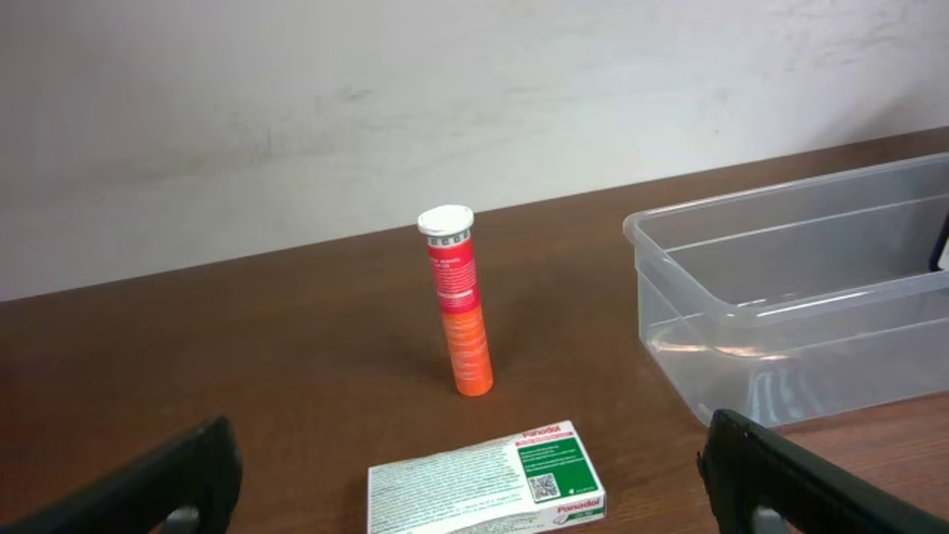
(1) If the box located at 802,309 were pushed a little toward the left edge of the frame, would it get farther from the centre?
Solution: No.
(2) If I poke the box located at 802,309 on its left side, will it slide toward the centre of the photo?
Solution: No.
